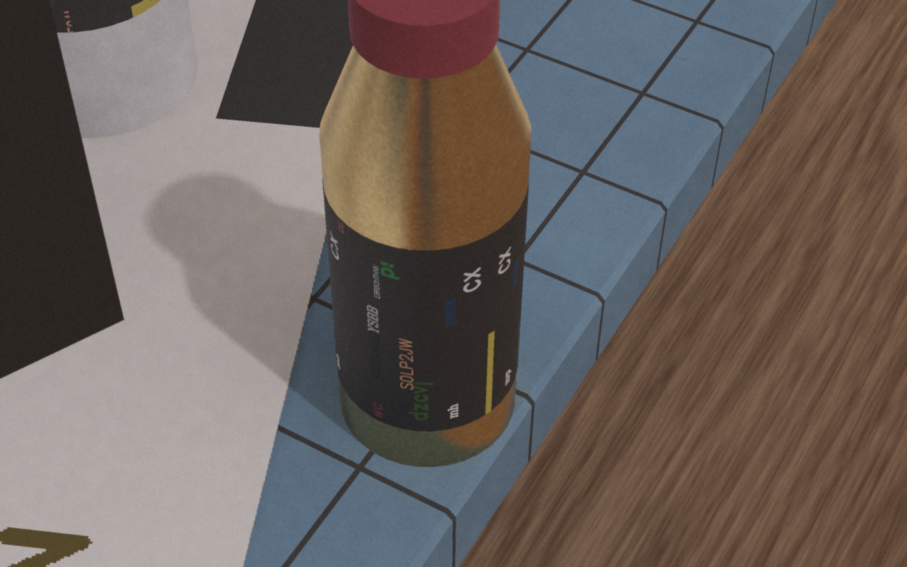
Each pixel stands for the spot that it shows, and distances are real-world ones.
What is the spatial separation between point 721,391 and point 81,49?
98.2cm

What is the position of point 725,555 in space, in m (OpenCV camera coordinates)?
(0.217, 0.217, 1.233)

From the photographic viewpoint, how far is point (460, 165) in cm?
31.2

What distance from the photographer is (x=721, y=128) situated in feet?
1.540

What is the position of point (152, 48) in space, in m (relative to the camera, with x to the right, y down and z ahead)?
(-0.087, -0.068, 0.448)

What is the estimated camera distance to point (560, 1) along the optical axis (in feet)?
1.664

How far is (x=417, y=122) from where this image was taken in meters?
0.306

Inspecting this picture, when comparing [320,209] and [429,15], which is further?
[320,209]

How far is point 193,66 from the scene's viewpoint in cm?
47.4

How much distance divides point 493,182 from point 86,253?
0.342 ft

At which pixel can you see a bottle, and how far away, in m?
(426, 228), 0.319 m

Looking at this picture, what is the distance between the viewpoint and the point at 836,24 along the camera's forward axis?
1681 mm

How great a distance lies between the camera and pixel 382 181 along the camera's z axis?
314 millimetres

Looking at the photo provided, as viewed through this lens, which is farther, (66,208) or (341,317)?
(341,317)

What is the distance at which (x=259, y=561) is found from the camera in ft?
1.197

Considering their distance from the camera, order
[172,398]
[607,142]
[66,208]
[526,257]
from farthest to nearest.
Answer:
[607,142] → [526,257] → [172,398] → [66,208]

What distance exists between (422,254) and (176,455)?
99 millimetres

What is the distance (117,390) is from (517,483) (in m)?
0.901
